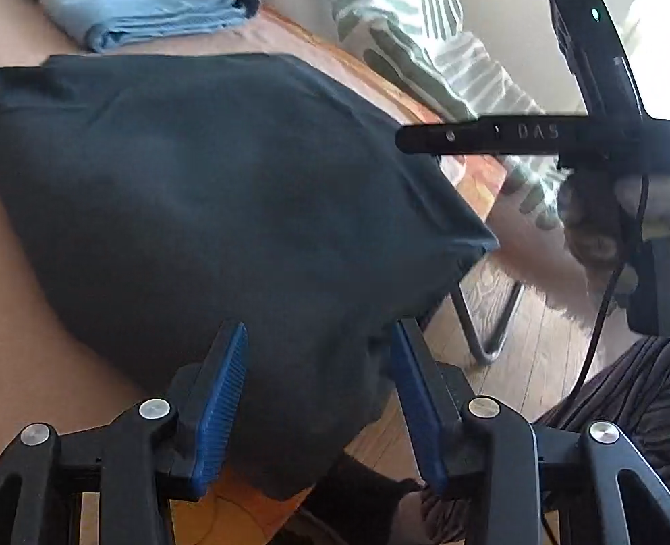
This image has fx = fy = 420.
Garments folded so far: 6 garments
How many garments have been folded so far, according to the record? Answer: According to the record, 6 garments have been folded so far.
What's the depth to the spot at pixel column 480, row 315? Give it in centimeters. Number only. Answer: 90.5
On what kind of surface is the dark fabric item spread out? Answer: On a table.
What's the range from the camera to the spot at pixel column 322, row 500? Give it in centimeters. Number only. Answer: 45.5
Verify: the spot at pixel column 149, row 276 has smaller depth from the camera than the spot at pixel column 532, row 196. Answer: yes
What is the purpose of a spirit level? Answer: A spirit level is used to check whether a surface is perfectly horizontal or vertical.
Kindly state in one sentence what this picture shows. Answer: The picture shows a gripper facing a dark cloth draped on a table, with a person holding a black device at the right.
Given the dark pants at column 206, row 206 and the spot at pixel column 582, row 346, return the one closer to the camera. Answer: dark pants at column 206, row 206
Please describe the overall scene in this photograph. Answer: A dark piece of fabric lies across a table and hangs over its edge, with a folded blue cloth near the top of the view. A gripper with two dark jaws and blue inner pads is at the bottom, while a person on the right holds another black device with a cable. A wooden floor is visible below the table.
